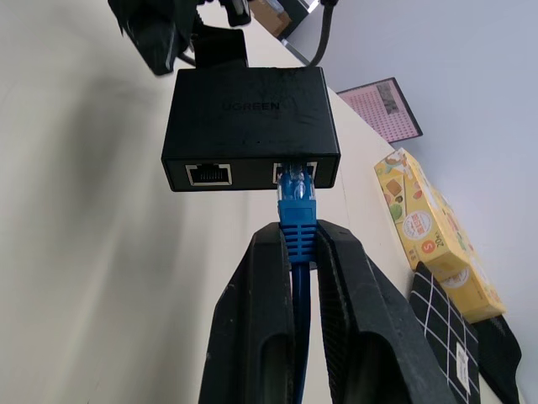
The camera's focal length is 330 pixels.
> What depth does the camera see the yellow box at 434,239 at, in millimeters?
454 mm
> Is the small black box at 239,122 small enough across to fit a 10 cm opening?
yep
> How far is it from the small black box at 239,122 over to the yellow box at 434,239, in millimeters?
418 mm
